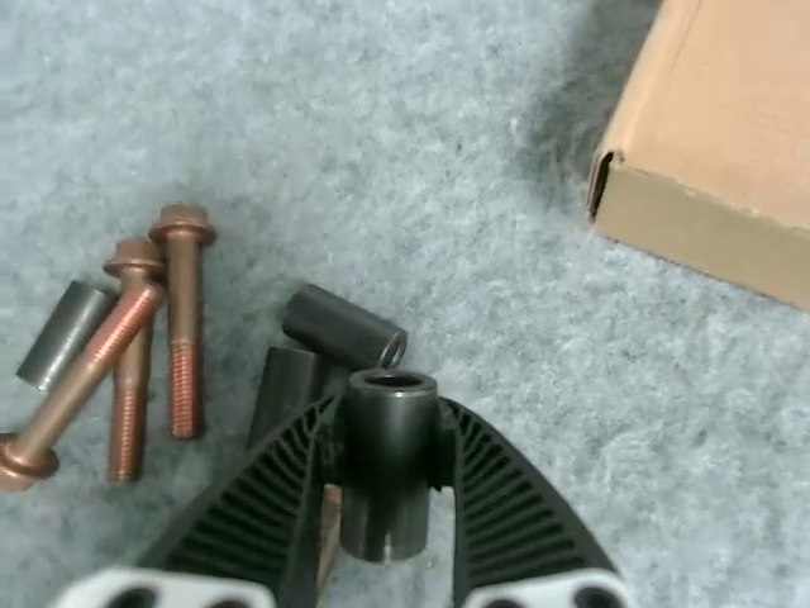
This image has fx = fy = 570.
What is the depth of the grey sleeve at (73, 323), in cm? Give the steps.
Real size ≈ 3.5 cm
Endpoints: (34, 387), (97, 285)
Size in pixels = √((97 − 34)² + (387 − 285)²) = 120 px
Distance = focal length × real size ÷ size in pixels = 570 × 3.5 ÷ 120 = 16.6 cm
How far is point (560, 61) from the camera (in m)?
0.192
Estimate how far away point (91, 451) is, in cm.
17.3
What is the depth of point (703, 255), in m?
0.151
